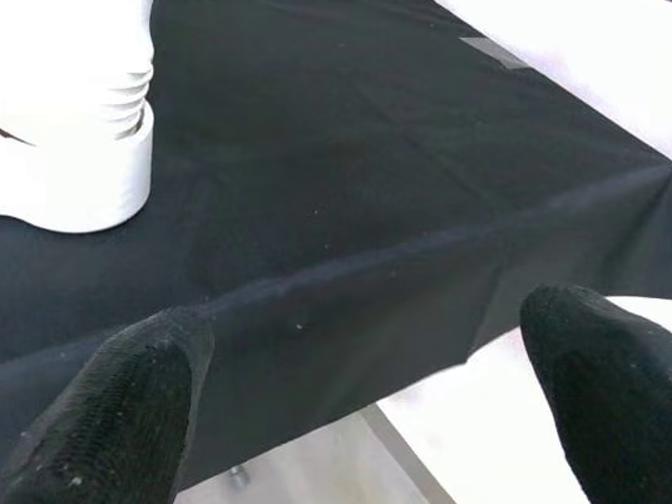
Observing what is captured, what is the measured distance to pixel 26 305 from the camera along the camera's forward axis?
18.9 centimetres

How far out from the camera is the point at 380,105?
1.276 feet

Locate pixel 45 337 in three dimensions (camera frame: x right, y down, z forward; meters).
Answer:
(-0.106, 0.031, 0.183)

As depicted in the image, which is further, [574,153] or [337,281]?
[574,153]

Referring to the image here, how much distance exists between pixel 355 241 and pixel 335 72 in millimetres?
204

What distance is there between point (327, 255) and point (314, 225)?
2.2 cm

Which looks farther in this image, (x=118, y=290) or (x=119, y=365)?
(x=118, y=290)

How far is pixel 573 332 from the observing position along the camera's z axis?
8.1cm

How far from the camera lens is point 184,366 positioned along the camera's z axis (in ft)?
0.271

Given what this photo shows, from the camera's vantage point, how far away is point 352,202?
0.289 metres

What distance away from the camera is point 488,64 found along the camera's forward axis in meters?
0.500

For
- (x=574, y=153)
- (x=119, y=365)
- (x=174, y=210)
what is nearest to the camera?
(x=119, y=365)

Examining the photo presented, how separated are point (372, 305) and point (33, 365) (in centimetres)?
15.7

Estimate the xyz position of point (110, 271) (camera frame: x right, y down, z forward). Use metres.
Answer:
(-0.093, 0.008, 0.207)

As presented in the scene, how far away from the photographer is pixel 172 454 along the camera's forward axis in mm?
76

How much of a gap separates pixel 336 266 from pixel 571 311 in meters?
0.170

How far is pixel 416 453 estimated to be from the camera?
992 mm

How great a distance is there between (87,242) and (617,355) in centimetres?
20.4

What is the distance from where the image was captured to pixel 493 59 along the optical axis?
0.511 m

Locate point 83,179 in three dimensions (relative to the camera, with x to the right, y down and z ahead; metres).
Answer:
(-0.103, -0.029, 0.205)

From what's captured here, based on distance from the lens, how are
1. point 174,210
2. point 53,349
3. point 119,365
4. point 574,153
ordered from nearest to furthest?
1. point 119,365
2. point 53,349
3. point 174,210
4. point 574,153

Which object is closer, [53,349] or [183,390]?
[183,390]

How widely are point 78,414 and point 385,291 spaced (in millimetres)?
216
